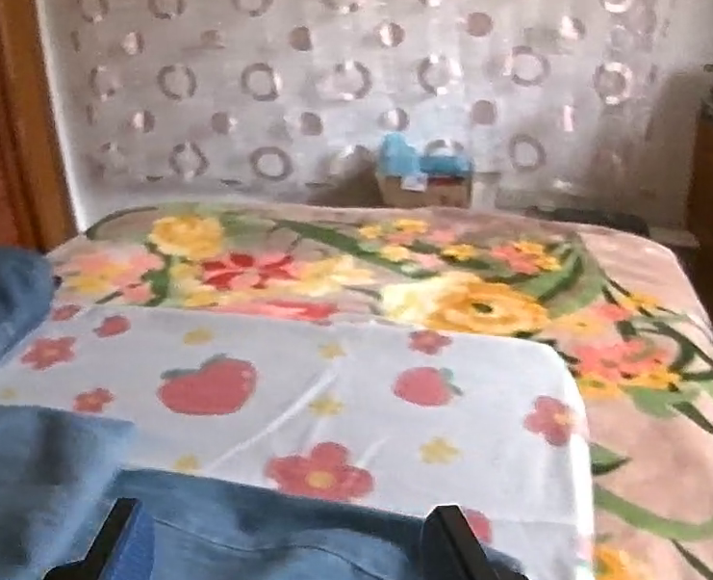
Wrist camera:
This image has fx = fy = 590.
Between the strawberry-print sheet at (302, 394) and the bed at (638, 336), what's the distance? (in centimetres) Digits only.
79

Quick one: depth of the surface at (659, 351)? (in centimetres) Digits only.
96

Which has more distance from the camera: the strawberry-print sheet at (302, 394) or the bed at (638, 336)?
bed

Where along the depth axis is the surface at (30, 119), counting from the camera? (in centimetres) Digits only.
197

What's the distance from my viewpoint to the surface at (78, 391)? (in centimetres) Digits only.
45

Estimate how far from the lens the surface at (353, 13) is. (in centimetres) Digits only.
190

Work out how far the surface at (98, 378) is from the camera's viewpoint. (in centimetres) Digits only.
47

